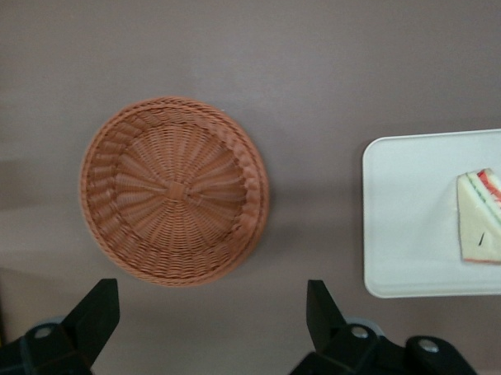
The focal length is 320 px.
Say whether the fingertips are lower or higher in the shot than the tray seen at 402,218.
In the shot, the fingertips appear lower than the tray seen at 402,218.
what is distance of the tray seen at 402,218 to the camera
About 51.3 centimeters.
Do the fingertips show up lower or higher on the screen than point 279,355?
The fingertips are higher in the shot.
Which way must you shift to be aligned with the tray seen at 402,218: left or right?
Right for the tray seen at 402,218.
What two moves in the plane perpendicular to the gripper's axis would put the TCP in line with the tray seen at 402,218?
You'd move 27.7 centimeters right and 6.6 centimeters down.
